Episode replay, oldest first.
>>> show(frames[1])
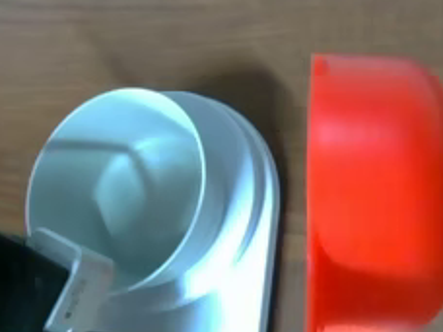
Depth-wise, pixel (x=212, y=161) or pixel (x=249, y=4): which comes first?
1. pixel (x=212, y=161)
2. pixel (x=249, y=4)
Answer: 1
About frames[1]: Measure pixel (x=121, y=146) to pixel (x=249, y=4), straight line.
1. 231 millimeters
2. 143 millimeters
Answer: 2
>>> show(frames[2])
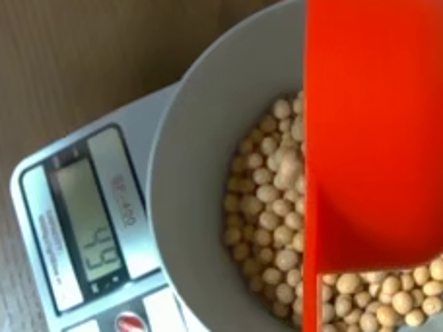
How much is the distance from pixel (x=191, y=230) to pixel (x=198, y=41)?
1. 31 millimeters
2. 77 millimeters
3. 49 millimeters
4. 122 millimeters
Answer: 4
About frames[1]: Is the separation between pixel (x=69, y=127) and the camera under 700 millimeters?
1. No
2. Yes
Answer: 2
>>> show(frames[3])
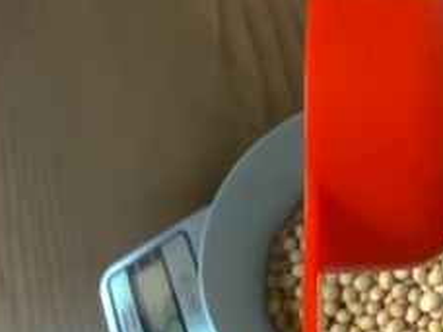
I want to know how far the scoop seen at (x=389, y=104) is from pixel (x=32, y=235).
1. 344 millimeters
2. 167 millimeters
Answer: 1
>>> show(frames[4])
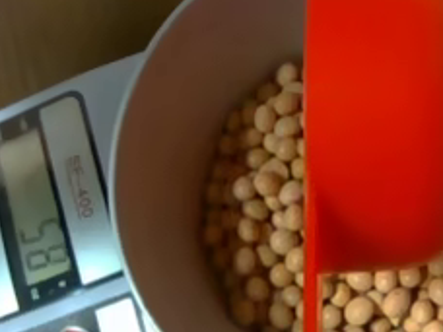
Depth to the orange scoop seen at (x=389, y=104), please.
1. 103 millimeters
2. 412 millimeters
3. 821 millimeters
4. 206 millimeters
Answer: 1
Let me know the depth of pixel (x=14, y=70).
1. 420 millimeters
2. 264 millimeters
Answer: 2
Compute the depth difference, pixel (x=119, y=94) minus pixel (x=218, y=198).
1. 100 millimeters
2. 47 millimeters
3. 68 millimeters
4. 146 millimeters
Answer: 2
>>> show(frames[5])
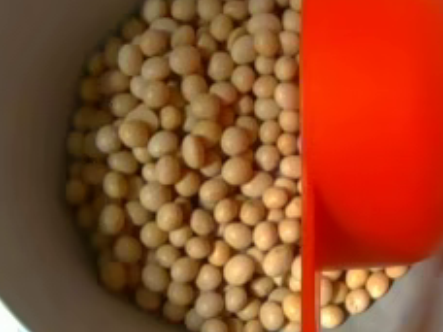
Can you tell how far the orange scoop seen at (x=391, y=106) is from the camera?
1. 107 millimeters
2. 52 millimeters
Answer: 1
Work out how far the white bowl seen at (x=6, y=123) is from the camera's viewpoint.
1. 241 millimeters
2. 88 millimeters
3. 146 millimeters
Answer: 3
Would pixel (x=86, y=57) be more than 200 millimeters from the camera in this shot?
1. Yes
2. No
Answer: 2
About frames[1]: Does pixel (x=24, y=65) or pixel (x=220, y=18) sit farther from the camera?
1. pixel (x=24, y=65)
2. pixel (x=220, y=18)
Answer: 1
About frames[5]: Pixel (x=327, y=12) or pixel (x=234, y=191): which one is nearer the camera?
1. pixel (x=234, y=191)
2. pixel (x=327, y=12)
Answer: 2
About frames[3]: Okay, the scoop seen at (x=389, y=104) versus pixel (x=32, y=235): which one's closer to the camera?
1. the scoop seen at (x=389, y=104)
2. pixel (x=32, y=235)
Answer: 1
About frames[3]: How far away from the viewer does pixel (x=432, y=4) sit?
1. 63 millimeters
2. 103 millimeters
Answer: 2
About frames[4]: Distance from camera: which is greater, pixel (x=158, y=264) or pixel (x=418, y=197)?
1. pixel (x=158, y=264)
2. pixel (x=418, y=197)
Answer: 1
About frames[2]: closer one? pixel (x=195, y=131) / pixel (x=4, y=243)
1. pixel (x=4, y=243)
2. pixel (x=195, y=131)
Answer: 2
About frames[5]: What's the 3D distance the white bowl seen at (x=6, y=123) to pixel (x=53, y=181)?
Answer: 20 millimeters
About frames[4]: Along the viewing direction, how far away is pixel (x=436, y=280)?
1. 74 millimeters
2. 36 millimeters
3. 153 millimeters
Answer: 3
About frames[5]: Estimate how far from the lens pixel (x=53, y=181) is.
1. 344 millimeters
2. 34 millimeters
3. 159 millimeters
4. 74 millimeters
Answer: 3
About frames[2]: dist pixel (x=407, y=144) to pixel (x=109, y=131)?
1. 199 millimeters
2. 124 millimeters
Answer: 1
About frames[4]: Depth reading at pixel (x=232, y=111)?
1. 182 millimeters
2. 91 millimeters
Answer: 1
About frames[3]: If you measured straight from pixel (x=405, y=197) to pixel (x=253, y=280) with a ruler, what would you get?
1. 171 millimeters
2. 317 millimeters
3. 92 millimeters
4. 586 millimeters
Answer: 1
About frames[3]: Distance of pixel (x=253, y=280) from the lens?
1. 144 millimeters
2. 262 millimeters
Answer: 2
